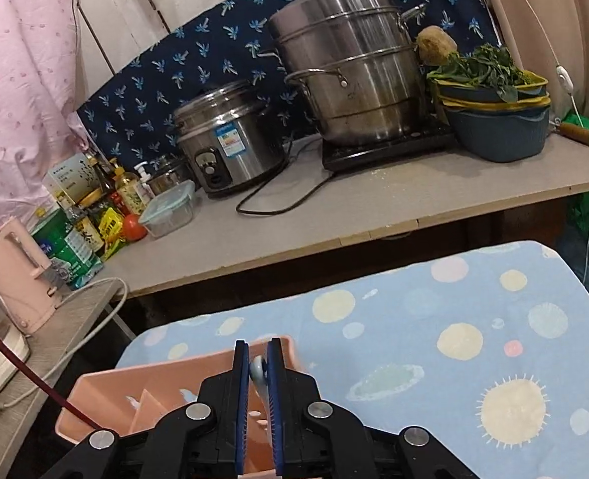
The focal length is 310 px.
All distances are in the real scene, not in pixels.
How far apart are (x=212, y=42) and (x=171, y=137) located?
39.1cm

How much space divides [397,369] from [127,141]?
3.815 ft

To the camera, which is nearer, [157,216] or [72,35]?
[157,216]

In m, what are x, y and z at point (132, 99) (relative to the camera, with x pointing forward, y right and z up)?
(0.916, -0.550, 0.514)

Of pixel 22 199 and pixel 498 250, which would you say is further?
pixel 22 199

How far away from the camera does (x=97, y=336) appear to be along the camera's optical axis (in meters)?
0.554

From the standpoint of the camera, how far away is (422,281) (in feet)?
1.154

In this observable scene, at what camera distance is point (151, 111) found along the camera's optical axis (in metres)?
0.948

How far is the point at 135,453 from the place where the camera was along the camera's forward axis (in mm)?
54

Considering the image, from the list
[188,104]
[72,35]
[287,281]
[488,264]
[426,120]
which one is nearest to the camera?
[488,264]

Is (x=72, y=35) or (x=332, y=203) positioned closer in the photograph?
(x=332, y=203)

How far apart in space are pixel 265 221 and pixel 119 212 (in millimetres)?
588

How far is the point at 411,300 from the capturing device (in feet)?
1.099

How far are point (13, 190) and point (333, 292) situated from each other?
0.976 meters

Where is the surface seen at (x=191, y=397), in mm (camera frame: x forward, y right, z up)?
(191, -71, -111)

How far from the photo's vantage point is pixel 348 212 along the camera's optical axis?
49.4cm

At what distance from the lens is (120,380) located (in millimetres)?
187

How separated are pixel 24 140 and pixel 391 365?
1170 mm

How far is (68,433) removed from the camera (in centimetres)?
14.9

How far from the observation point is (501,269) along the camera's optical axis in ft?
1.027

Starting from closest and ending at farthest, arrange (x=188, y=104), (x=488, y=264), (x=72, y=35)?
(x=488, y=264) → (x=188, y=104) → (x=72, y=35)

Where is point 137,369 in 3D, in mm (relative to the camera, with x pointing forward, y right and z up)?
(180, -107, -88)

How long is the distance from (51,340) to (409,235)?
0.681m
